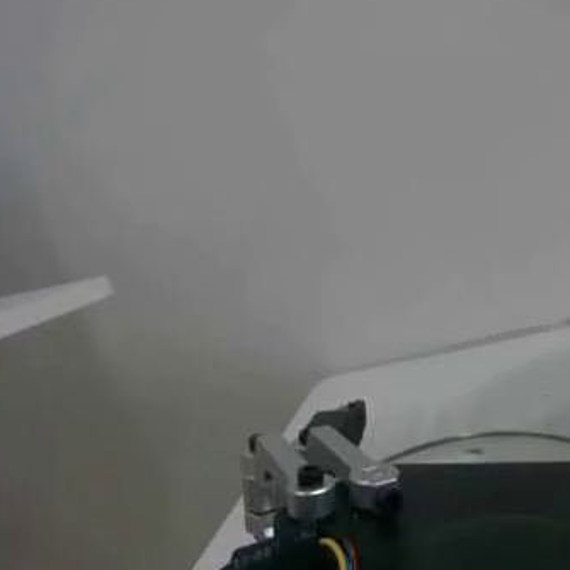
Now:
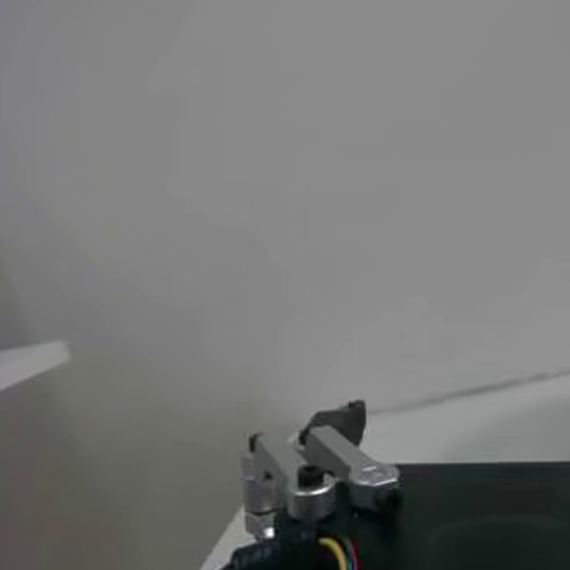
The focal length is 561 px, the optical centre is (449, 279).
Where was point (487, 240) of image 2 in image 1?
[518, 184]
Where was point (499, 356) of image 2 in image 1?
[529, 302]
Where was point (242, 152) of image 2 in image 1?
[273, 95]
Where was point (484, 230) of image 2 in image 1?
[515, 174]
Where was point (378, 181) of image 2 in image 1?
[409, 123]
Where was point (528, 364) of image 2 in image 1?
[558, 310]
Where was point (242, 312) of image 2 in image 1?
[275, 256]
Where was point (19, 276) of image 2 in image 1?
[59, 220]
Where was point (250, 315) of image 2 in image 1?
[283, 260]
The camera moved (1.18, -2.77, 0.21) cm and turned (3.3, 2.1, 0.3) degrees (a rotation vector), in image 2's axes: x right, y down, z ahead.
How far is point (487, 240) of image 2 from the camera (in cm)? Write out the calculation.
Same point in image 1: (518, 184)
Lens distortion: small
With the camera's turn undone = (518, 184) rotated by (-3.3, -2.1, -0.3) degrees = (496, 217)
Shift in y = 217 − 240 = -23 px
Pixels from centre = 217 − 279 = -62 px
Depth = (focal length × move down − pixels from centre × move ahead) ÷ shift = (561 × (-2.77) − (-62) × 0.21) ÷ (-23) = (-1553.97 − (-13.02)) ÷ (-23) = -1540.95 ÷ (-23) = 67.0 cm
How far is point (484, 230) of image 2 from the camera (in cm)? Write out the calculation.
Same point in image 1: (515, 174)
Lens distortion: small
With the camera's turn undone = (515, 174) rotated by (-3.3, -2.1, -0.3) degrees = (493, 207)
Shift in y = 207 − 230 = -23 px
Pixels from centre = 207 − 279 = -72 px
Depth = (focal length × move down − pixels from centre × move ahead) ÷ shift = (561 × (-2.77) − (-72) × 0.21) ÷ (-23) = (-1553.97 − (-15.12)) ÷ (-23) = -1538.85 ÷ (-23) = 66.9 cm
